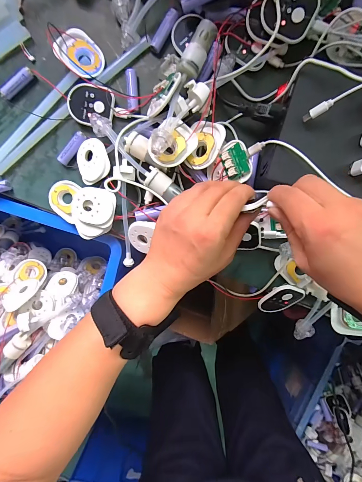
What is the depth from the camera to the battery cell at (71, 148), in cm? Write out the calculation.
Edges: (83, 133), (60, 163)
Real span parallel to the image plane ≈ 5.1 cm
Span in the image = √((83 − 60)² + (163 − 133)²) = 38 px
Focal length ≈ 260 px
Depth = focal length × real span ÷ span in the image = 260 × 5.1 ÷ 38 = 34.9 cm
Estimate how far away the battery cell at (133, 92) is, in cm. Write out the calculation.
Edges: (131, 68), (134, 110)
Real span parallel to the image plane ≈ 5.5 cm
Span in the image = √((134 − 131)² + (110 − 68)²) = 42 px
Depth = focal length × real span ÷ span in the image = 260 × 5.5 ÷ 42 = 34.0 cm
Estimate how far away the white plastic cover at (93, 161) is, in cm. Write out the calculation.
Edges: (85, 140), (99, 181)
Real span parallel to the image plane ≈ 5.7 cm
Span in the image = √((99 − 85)² + (181 − 140)²) = 43 px
Depth = focal length × real span ÷ span in the image = 260 × 5.7 ÷ 43 = 34.5 cm
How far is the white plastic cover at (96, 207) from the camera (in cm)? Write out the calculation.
Edges: (72, 207), (115, 207)
Real span parallel to the image plane ≈ 5.7 cm
Span in the image = 115 − 72 = 43 px
Depth = focal length × real span ÷ span in the image = 260 × 5.7 ÷ 43 = 34.5 cm
